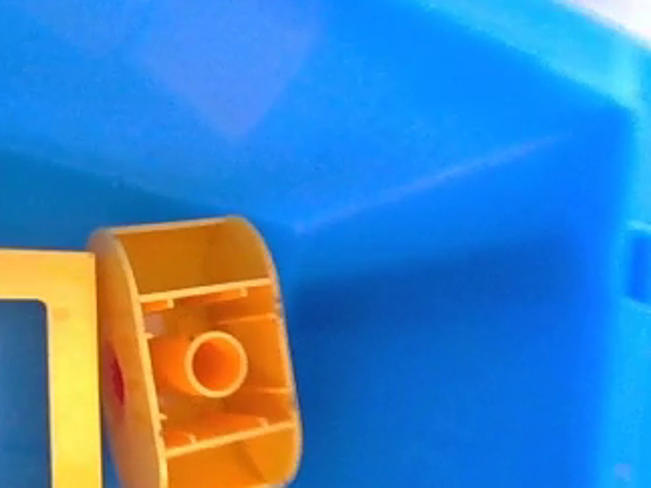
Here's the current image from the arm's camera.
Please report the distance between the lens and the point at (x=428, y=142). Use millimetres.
151 millimetres
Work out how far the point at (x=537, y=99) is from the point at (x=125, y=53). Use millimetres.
67 millimetres
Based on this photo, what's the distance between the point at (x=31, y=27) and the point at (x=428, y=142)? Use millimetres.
71 millimetres
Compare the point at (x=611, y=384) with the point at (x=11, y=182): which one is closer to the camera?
The point at (x=611, y=384)
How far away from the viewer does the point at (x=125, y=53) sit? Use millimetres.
135 millimetres
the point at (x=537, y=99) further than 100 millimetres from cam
Yes
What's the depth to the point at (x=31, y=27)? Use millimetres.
131 millimetres
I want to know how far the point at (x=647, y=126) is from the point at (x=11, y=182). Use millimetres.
133 millimetres
